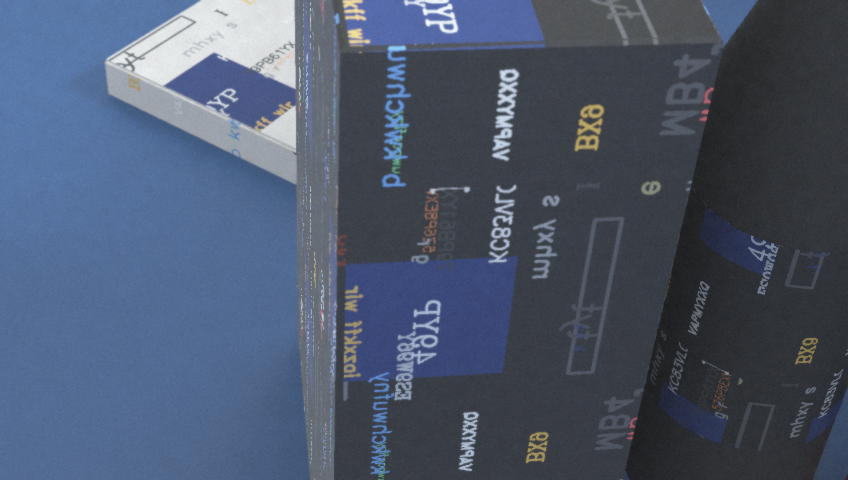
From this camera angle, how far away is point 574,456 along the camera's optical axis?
0.298m

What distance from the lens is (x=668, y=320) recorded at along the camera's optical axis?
1.248ft

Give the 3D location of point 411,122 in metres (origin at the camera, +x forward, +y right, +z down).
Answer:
(0.232, -0.002, -0.020)

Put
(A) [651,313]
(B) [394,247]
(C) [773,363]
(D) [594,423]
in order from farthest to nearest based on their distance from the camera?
1. (C) [773,363]
2. (D) [594,423]
3. (A) [651,313]
4. (B) [394,247]

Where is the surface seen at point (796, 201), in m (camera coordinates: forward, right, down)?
(0.329, 0.090, -0.009)

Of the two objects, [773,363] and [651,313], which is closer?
[651,313]

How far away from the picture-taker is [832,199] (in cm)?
32.6

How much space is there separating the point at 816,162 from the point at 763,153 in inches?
0.49

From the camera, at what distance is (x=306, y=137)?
13.61 inches

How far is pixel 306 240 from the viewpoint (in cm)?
37.1

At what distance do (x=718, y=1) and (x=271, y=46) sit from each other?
0.726 feet

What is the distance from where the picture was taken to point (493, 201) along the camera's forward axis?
246 millimetres

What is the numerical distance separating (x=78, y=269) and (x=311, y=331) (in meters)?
0.153

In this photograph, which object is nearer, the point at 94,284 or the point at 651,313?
the point at 651,313

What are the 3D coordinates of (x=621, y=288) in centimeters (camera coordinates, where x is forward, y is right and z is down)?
(26.5, 3.8, 0.9)

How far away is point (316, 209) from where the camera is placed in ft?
1.029

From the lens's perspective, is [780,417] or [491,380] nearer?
[491,380]

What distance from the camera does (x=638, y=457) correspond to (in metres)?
0.417

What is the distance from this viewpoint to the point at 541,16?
0.231 meters

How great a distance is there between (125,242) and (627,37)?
308mm

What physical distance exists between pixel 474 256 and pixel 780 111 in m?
0.106

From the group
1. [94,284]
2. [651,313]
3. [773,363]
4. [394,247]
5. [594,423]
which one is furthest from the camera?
[94,284]

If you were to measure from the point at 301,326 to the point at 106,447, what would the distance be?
0.234ft
